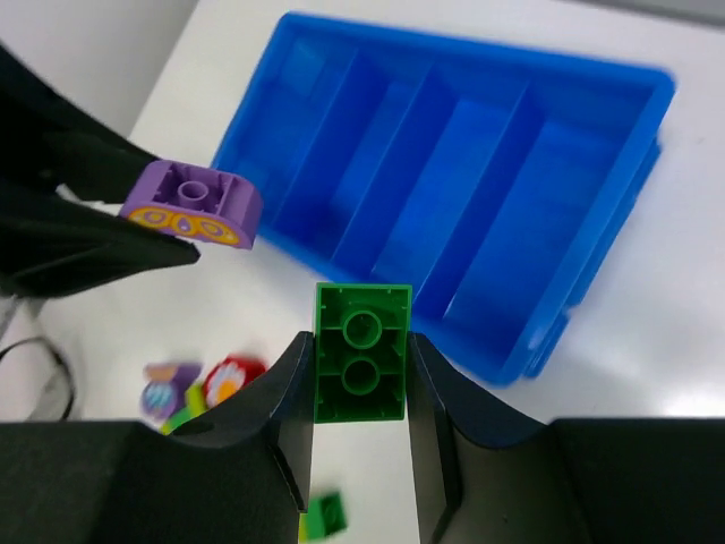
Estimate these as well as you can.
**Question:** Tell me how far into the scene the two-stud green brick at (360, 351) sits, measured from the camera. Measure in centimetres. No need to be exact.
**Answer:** 15 centimetres

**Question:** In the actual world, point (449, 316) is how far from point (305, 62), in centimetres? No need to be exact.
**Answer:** 29 centimetres

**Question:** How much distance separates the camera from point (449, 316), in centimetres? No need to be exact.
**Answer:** 36 centimetres

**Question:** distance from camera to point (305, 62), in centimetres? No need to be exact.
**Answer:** 44 centimetres

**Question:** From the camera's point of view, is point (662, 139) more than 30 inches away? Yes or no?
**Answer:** no

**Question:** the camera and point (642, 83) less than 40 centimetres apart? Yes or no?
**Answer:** yes

